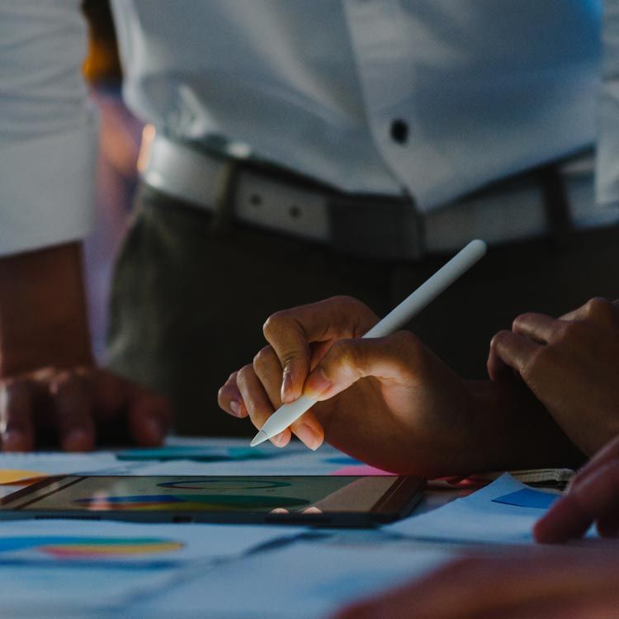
**From this vantage point, how far off is the belt loop at x=555, y=205? (Unit: cm)**
about 111.8 cm

**What's the depth to the tablet screen at x=207, y=495? (Unit: cm)**
about 71.0 cm

**Work out which of the white stylus at x=384, y=328 and the spot at pixel x=268, y=142 is closer to the camera.**
the white stylus at x=384, y=328

**Measure the belt loop at x=555, y=205 to the tablet screen at x=207, y=495, straight line. (Unit: cm)**
about 49.0 cm

**Give me the depth of the spot at pixel x=77, y=446. (Unit: cm)**
about 98.3 cm

**How far is the spot at pixel x=46, y=442 from where the picture was taken? (Unit: cm)**
about 102.9 cm

**Depth reading at the spot at pixel x=470, y=210? (Unit: cm)**
about 113.2 cm

